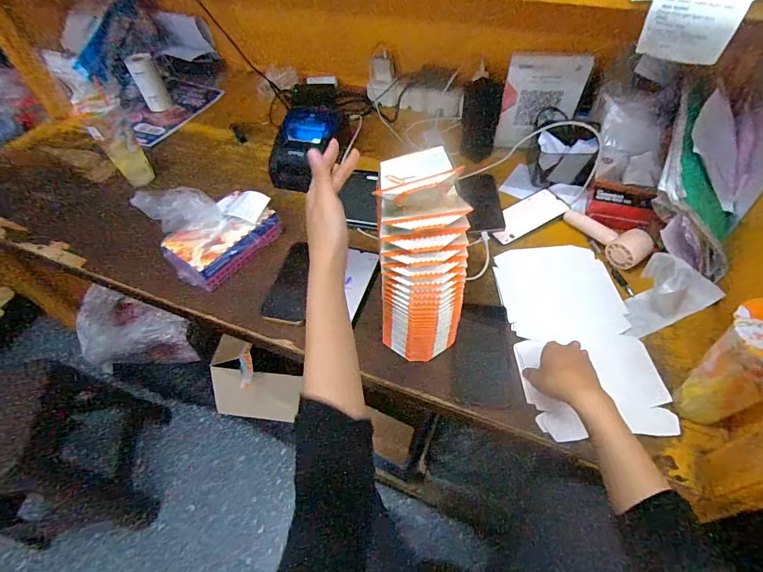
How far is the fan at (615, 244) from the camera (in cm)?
67.8
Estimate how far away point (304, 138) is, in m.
0.83
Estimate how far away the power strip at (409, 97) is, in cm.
99.0
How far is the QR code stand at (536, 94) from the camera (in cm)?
77.9
